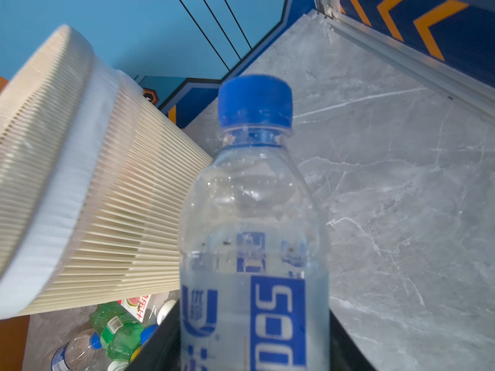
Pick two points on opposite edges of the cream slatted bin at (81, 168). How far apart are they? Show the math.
Real span ≈ 21.5 cm
Edge pixels: (86, 40), (86, 304)
Apparent span = 304 - 40 = 264 px
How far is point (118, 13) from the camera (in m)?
0.378
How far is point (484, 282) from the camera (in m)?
0.217
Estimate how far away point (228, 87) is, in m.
0.080
